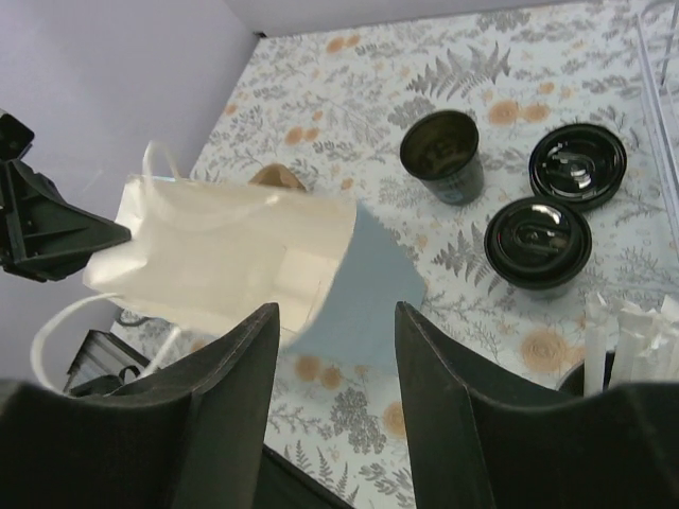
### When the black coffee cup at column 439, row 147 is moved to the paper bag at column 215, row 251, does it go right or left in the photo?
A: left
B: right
A

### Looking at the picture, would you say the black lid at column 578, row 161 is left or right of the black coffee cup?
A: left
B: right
B

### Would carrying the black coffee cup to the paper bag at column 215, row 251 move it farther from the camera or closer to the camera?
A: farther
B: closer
B

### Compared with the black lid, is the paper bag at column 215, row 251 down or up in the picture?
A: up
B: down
B

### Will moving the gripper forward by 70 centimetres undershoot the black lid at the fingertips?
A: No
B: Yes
A

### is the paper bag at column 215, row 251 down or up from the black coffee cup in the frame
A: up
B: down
B

